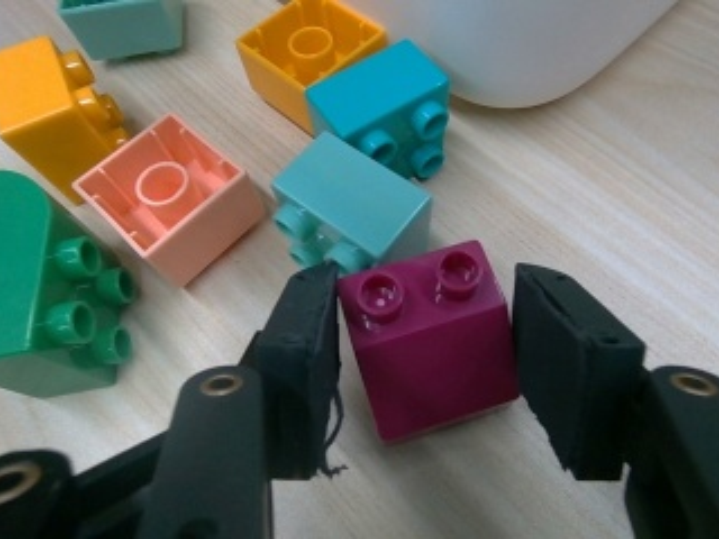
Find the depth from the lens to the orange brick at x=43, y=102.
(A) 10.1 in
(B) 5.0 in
B
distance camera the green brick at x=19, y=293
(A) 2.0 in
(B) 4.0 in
B
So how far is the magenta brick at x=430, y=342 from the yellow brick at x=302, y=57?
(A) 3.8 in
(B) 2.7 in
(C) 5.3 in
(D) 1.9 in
A
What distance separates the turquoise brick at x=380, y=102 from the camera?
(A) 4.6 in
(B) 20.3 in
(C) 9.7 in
A
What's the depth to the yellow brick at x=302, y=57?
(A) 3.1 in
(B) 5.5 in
B
